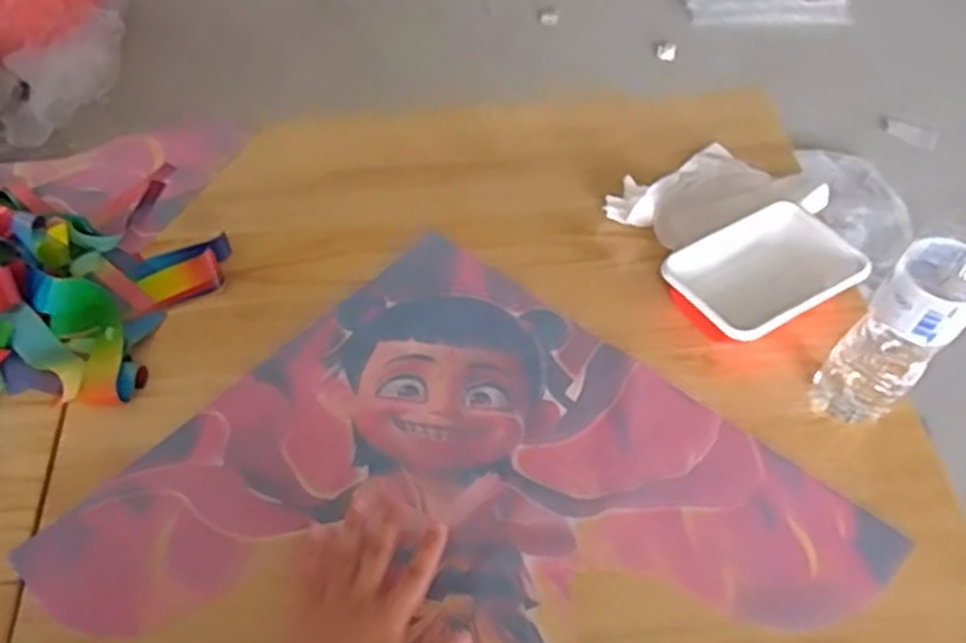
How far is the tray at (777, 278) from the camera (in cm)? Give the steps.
Opposite edges: (660, 270), (870, 265)
True size ~ 21.1 cm
Size in the image = sqrt((870 - 660)**2 + (270 - 265)**2) = 210 px
Focal length ~ 780 px
Distance = focal length * true size / size in the image = 780 * 21.1 / 210 = 78.4 cm
